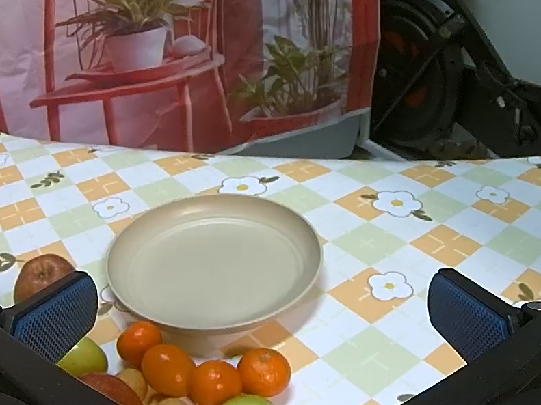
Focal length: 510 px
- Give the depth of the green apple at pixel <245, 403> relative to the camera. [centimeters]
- 29.6 centimeters
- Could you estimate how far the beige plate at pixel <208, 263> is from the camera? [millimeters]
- 470 millimeters
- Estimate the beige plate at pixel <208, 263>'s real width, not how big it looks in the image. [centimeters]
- 19.4 centimeters
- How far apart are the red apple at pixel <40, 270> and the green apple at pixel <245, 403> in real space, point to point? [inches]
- 8.0 inches
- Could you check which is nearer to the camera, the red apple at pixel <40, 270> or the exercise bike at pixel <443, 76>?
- The red apple
